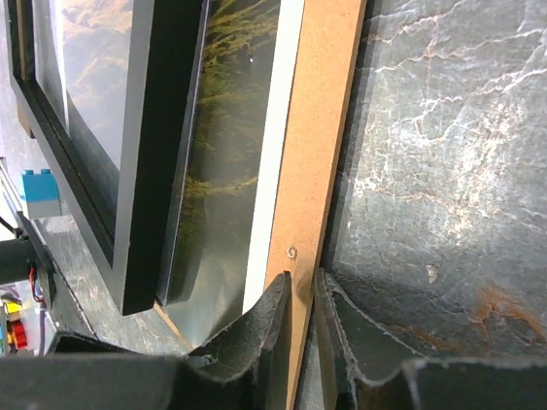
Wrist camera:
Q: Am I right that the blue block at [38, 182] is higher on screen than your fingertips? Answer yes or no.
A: yes
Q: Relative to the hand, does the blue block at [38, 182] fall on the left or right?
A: left
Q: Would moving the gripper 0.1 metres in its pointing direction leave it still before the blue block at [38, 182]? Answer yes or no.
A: yes
